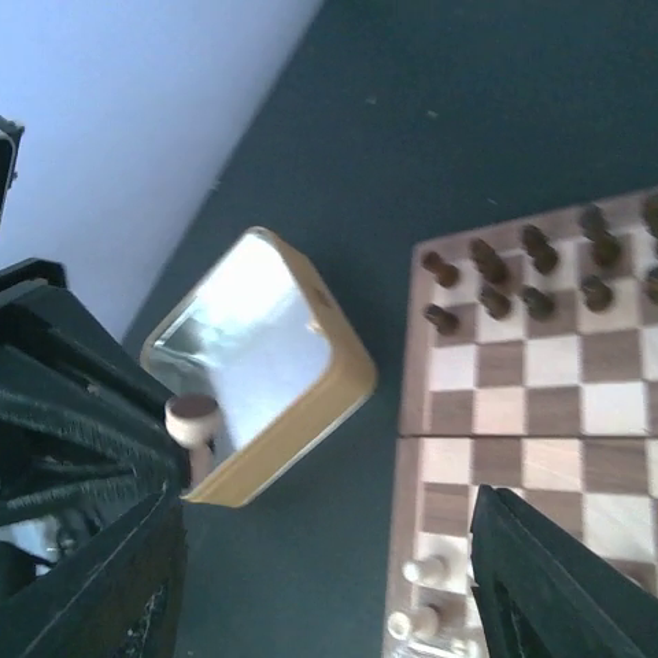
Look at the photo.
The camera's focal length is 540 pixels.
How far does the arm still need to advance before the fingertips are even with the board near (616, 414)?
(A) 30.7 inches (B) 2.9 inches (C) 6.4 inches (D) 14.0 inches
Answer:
(C) 6.4 inches
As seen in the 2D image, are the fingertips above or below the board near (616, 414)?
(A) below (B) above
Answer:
(A) below
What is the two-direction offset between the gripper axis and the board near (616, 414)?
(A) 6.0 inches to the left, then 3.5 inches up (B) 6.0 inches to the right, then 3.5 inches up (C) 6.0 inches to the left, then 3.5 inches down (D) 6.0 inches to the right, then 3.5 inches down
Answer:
(D) 6.0 inches to the right, then 3.5 inches down
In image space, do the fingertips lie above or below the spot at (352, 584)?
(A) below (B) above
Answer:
(B) above
